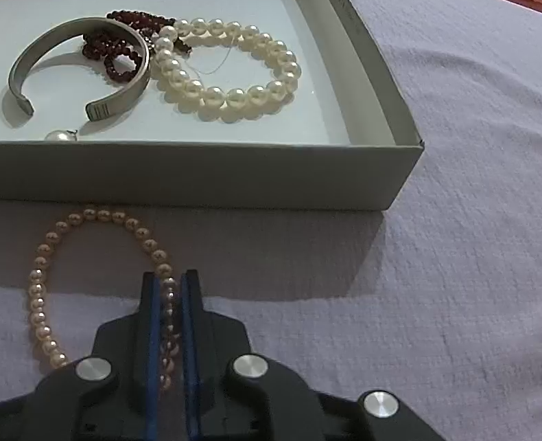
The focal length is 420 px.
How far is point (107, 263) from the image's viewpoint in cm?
12.7

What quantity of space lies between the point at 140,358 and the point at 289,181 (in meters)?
0.075

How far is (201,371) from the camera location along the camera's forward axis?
0.078 metres

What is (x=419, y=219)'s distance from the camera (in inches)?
6.26

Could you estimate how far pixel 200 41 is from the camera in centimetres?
19.8

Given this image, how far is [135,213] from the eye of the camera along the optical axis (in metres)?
0.139

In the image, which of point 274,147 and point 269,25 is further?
point 269,25

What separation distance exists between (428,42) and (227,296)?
0.213 m

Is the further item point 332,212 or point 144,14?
point 144,14

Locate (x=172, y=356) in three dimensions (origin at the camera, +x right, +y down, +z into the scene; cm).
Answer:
(-2.6, 3.9, 11.4)

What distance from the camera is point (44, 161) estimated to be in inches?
4.46

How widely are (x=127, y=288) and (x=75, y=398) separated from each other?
6.2 centimetres

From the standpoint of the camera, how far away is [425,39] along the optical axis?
0.246 m

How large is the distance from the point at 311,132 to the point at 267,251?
60mm

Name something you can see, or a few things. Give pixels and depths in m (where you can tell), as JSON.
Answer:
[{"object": "pink strand", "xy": [41, 308]}, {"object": "white pearl bracelet", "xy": [230, 71]}, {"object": "cuff", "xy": [79, 74], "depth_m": 0.176}]

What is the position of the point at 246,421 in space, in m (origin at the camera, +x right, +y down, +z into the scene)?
(-0.003, 0.036, 0.070)

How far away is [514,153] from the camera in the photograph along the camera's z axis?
19.4 centimetres

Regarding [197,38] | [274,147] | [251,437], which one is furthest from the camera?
[197,38]
